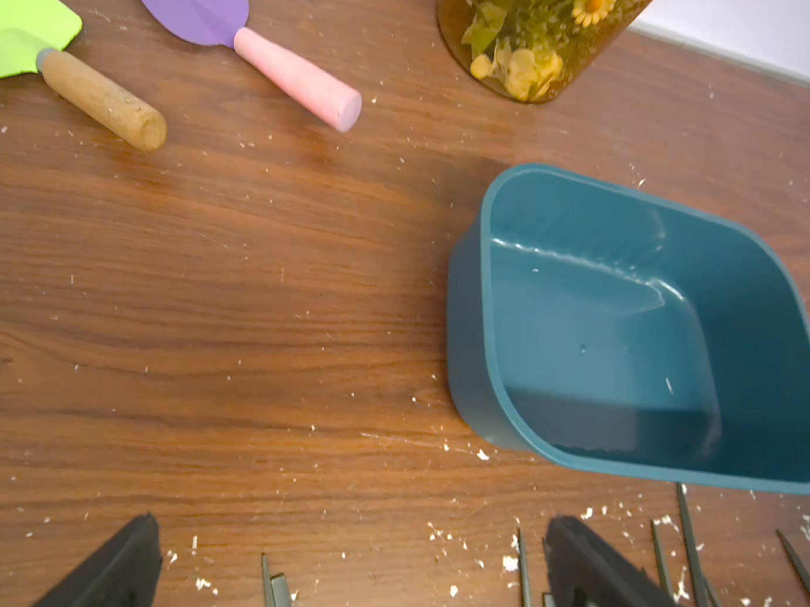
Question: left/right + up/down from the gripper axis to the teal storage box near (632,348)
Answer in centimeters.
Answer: 21.3 cm right / 7.7 cm down

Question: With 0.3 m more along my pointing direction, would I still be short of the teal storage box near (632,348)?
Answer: no

